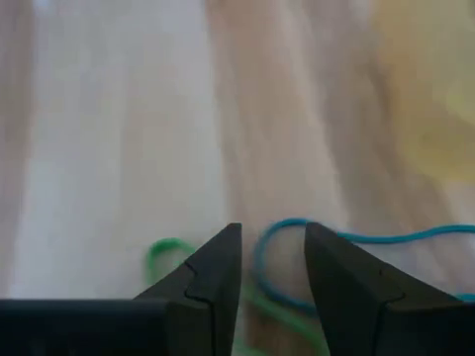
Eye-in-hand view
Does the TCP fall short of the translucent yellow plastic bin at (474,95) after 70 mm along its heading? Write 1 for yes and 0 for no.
0
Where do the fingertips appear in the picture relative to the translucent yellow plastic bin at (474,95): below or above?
below
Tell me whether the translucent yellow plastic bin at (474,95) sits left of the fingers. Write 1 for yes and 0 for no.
0
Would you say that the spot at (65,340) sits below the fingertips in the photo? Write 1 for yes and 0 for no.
1
